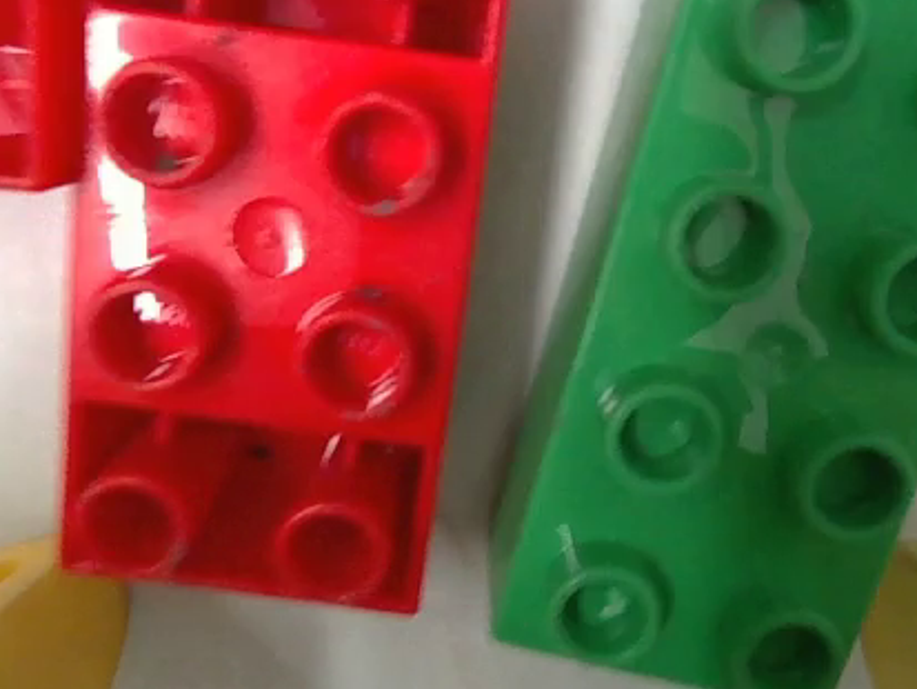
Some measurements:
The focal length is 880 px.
How far across, left or right, is the green brick seen at x=789, y=323 from the jaws?
[A] 2 cm left
[B] 2 cm right

B

Is the target, the red brick seen at x=278, y=212, left or right of where the fingers are?
[A] left
[B] right

A

How big a vertical shift, in the end effector's frame, aims the gripper at the red brick seen at x=278, y=212?
[A] 5 cm down
[B] 5 cm up

B

How big a vertical shift, in the end effector's frame, aims the gripper at the green brick seen at x=789, y=323?
[A] 4 cm up
[B] 4 cm down

A

